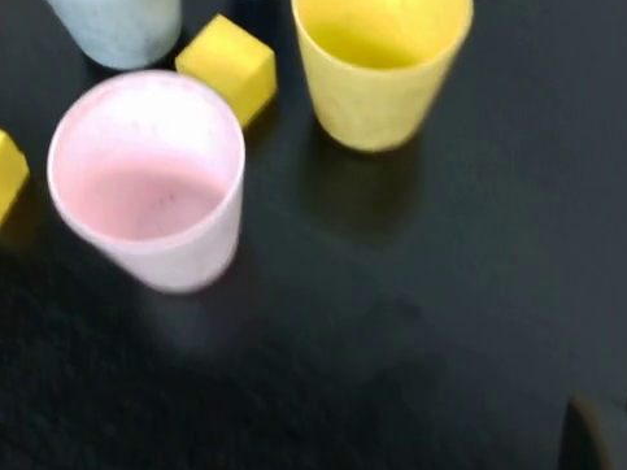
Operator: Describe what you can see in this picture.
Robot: Several cups and yellow blocks stand on a dark surface, grouped toward the upper left of the view. A pink cup and a yellow cup are open at the top, and a pale bluish cup is cut off by the top edge. The rest of the surface is mostly empty, with a blurry part of what is probably the gripper at the lower right.
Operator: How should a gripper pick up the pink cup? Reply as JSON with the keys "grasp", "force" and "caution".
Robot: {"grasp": "pinch the rim wall on the side facing the open area, with one finger inside and one outside", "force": "gentle", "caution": "avoid bumping the block and the other cup close by"}
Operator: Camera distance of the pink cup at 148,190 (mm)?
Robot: That's 391 millimeters.
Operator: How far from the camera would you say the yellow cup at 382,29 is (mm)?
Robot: It's about 440 millimeters away.
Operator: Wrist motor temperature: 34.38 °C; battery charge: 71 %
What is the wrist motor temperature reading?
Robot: 34.38 °C
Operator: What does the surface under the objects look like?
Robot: It is a dark, nearly black surface that is slightly shiny and shows faint reflections.
